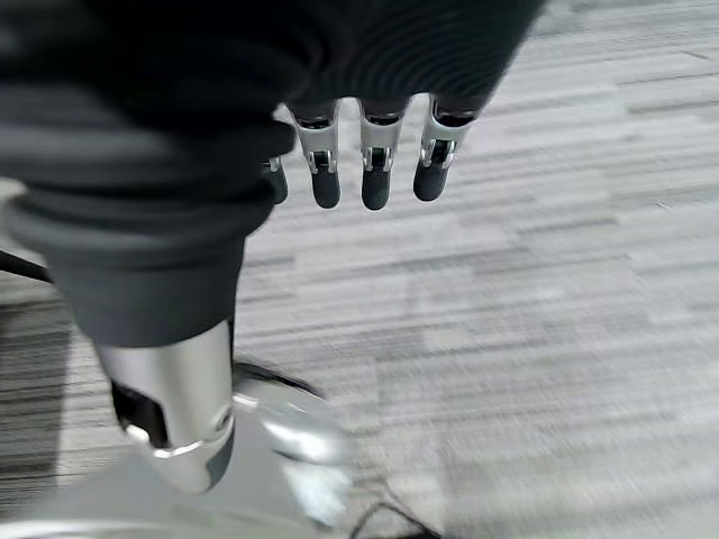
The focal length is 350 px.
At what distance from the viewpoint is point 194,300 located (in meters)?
0.06

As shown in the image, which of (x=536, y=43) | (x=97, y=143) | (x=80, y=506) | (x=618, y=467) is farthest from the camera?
(x=536, y=43)

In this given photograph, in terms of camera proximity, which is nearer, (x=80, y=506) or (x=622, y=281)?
(x=80, y=506)

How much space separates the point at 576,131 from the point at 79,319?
79.1 centimetres

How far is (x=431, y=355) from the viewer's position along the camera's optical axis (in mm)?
563

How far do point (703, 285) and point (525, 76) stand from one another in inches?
18.48

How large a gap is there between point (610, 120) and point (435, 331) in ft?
1.65

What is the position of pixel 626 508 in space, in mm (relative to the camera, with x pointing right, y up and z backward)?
(397, -310, -488)

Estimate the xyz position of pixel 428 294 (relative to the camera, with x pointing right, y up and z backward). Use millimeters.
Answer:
(144, -14, -588)

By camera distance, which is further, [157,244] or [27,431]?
[27,431]

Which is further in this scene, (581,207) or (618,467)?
(581,207)

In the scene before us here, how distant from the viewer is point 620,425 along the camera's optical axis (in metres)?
0.51

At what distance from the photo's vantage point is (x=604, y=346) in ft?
1.77

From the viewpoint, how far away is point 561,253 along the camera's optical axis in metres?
0.58

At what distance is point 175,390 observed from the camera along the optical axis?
0.07 m

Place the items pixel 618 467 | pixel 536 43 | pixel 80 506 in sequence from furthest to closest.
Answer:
1. pixel 536 43
2. pixel 618 467
3. pixel 80 506

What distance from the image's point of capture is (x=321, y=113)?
0.14m

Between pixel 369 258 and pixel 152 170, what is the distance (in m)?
0.57

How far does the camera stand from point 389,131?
0.16m

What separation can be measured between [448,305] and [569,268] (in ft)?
0.66

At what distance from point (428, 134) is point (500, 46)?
0.07m

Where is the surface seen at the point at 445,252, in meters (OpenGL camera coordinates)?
(0.177, 0.059, -0.604)

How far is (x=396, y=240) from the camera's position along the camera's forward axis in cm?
61.8
